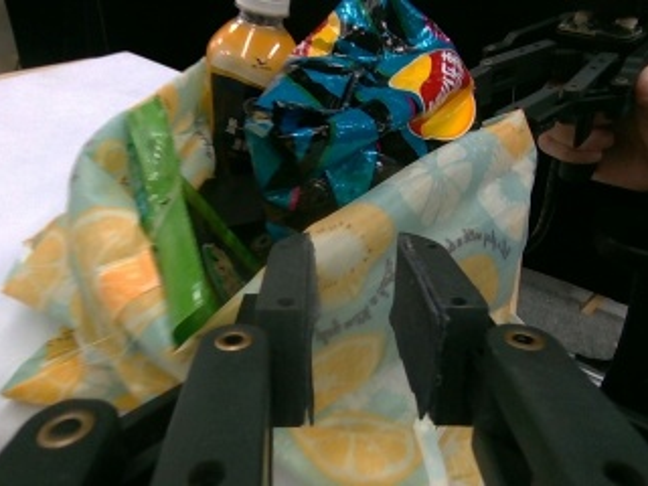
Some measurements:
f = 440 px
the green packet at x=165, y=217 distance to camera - 14.3 cm
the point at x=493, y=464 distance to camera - 7.1 cm
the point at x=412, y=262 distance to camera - 9.3 cm
